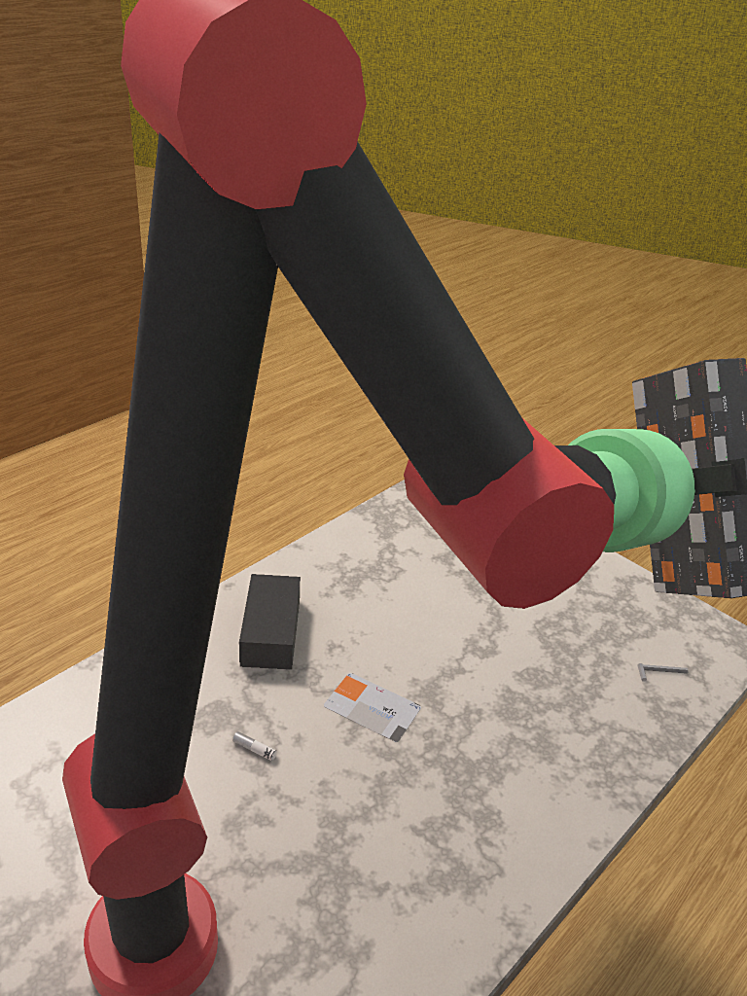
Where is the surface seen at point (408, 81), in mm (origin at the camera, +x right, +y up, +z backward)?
(154, 1857, -3984)

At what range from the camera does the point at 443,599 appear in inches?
41.08

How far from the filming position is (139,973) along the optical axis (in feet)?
2.13

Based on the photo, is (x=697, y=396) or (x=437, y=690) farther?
(x=437, y=690)

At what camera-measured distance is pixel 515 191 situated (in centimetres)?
411.4

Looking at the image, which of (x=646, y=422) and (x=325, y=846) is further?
(x=325, y=846)

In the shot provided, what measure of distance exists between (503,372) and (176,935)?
257.8 centimetres

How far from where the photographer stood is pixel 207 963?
0.67 meters

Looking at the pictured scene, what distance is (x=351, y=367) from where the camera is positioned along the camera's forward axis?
40.4 cm

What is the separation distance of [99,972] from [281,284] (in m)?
3.10

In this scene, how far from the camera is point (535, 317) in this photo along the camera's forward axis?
3.43m

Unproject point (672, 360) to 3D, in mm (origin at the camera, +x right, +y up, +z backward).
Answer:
(1074, 494, -3213)

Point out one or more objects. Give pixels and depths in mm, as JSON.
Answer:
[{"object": "card", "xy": [373, 707], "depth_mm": 905}, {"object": "box", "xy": [705, 436], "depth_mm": 637}]

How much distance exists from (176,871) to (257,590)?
42.3 centimetres

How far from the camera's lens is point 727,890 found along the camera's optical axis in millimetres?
1558

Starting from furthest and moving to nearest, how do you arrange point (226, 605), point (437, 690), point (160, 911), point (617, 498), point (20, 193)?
point (20, 193) > point (226, 605) > point (437, 690) > point (160, 911) > point (617, 498)

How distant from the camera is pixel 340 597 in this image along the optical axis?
1.03 metres

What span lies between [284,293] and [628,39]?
176.9cm
